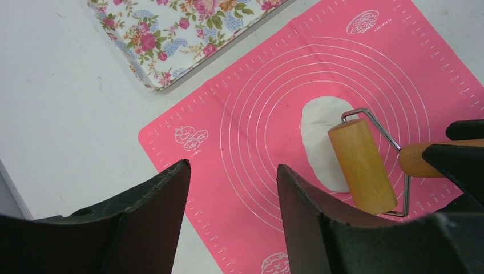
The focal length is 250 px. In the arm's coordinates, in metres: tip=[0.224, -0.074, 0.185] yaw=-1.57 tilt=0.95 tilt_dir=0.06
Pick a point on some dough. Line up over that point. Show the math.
Dough: pixel (323, 109)
Going straight down, the gripper lands at: (249, 161)
Gap right in the image ~ 0.096 m
Gap up in the image ~ 0.066 m
Image right, in the arm's axes = (cos(yaw), sin(yaw)) = (cos(-1.57), sin(-1.57)) = (0.001, -1.000)
Image up, in the arm's axes = (-sin(yaw), cos(yaw)) = (1.000, 0.001)
Move = gap right * image right + gap up * image up = 0.096 * (0.001, -1.000) + 0.066 * (1.000, 0.001) = (0.066, -0.096) m
Target = tip + move = (0.224, -0.074) + (0.066, -0.096) = (0.290, -0.170) m
Distance to move = sqrt(0.066**2 + (-0.096)**2) = 0.116 m
Lined up to begin with (within 0.02 m)? 0.116 >= 0.02, so no
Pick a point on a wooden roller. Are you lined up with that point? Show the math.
Wooden roller: pixel (350, 135)
Going straight down, the gripper lands at: (249, 161)
Gap right in the image ~ 0.104 m
Gap up in the image ~ 0.027 m
Image right, in the arm's axes = (cos(yaw), sin(yaw)) = (cos(-1.57), sin(-1.57)) = (0.001, -1.000)
Image up, in the arm's axes = (-sin(yaw), cos(yaw)) = (1.000, 0.001)
Move = gap right * image right + gap up * image up = 0.104 * (0.001, -1.000) + 0.027 * (1.000, 0.001) = (0.027, -0.104) m
Target = tip + move = (0.224, -0.074) + (0.027, -0.104) = (0.251, -0.178) m
Distance to move = sqrt(0.027**2 + (-0.104)**2) = 0.107 m
Lined up (within 0.02 m)? 0.107 >= 0.02, so no
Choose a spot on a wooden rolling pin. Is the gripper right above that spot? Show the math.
Wooden rolling pin: pixel (414, 165)
Going straight down, the gripper lands at: (249, 161)
Gap right in the image ~ 0.134 m
Gap up in the image ~ 0.000 m
Image right, in the arm's axes = (cos(yaw), sin(yaw)) = (cos(-1.57), sin(-1.57)) = (0.001, -1.000)
Image up, in the arm's axes = (-sin(yaw), cos(yaw)) = (1.000, 0.001)
Move = gap right * image right + gap up * image up = 0.134 * (0.001, -1.000) + 0.000 * (1.000, 0.001) = (0.000, -0.134) m
Target = tip + move = (0.224, -0.074) + (0.000, -0.134) = (0.224, -0.208) m
Distance to move = sqrt(0.000**2 + (-0.134)**2) = 0.134 m
Lined up (within 0.02 m)? 0.134 >= 0.02, so no
